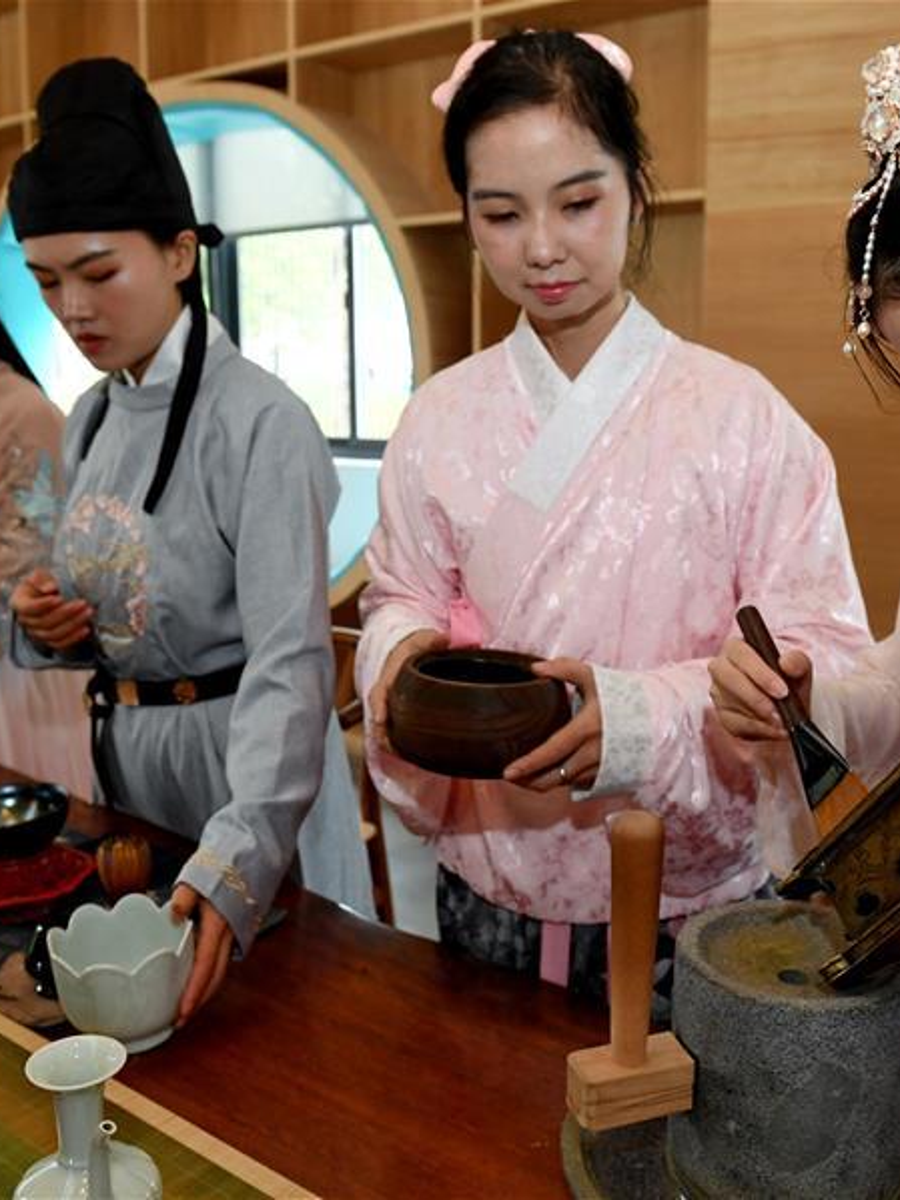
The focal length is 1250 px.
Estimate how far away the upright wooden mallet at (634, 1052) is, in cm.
88.3
